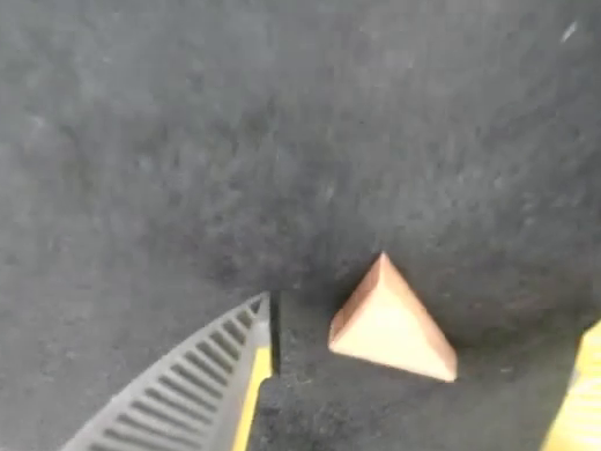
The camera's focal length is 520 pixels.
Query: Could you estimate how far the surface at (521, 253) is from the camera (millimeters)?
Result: 112
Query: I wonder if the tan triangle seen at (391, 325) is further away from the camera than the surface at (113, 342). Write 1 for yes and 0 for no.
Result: 0
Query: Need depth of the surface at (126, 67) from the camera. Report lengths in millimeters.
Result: 95
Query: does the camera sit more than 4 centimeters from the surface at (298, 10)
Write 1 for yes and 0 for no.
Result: 1
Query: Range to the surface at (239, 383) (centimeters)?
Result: 9.8
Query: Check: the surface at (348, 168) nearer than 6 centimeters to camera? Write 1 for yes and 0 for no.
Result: 0
